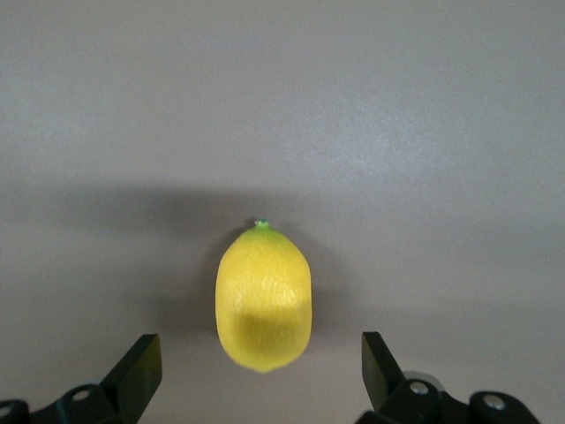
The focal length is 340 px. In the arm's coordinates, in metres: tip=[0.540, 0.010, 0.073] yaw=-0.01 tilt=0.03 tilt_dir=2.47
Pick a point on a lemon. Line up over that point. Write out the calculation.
Lemon: pixel (263, 287)
Going straight down, the gripper lands at: (265, 320)
Error right in the image ≈ 0.000 m
Error up in the image ≈ 0.018 m
Image right, in the arm's axes = (cos(yaw), sin(yaw)) = (cos(-0.01), sin(-0.01)) = (1.000, -0.010)
Image up, in the arm's axes = (-sin(yaw), cos(yaw)) = (0.010, 1.000)
Move = error right * image right + error up * image up = 0.000 * (1.000, -0.010) + 0.018 * (0.010, 1.000) = (0.000, 0.018) m
Goal = tip + move = (0.540, 0.010) + (0.000, 0.018) = (0.540, 0.028) m
Length of the move = sqrt(0.000^2 + 0.018^2) = 0.018 m
Lined up already (within 0.02 m)? 0.018 < 0.02, so yes
